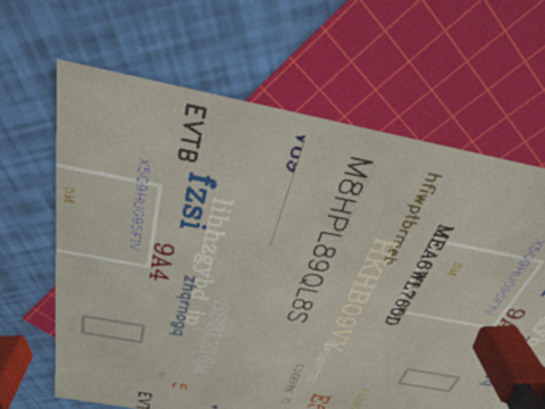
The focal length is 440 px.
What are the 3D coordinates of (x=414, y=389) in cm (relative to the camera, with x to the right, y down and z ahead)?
(8.6, 11.1, 27.2)

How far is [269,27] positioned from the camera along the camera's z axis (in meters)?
0.159

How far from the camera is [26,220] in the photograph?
0.197 metres

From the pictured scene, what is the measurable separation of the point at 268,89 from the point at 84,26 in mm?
71

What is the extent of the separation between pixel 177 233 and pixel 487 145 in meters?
0.140

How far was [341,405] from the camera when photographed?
0.278m

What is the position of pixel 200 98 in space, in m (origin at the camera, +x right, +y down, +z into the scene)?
(-0.028, -0.042, 0.170)

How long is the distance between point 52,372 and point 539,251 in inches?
10.70

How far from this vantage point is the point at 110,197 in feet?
0.628

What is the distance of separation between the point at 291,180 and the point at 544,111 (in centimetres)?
10.3

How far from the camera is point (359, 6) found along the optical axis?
15.7 cm

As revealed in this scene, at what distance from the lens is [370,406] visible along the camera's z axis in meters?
0.279

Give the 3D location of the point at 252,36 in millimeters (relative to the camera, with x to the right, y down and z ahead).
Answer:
(-7, -61, 161)

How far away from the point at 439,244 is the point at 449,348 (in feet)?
0.247

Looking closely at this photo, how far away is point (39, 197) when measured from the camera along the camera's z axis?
0.625 ft

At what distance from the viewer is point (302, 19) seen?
0.159 m

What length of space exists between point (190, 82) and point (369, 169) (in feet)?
0.274

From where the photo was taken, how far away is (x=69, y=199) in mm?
191
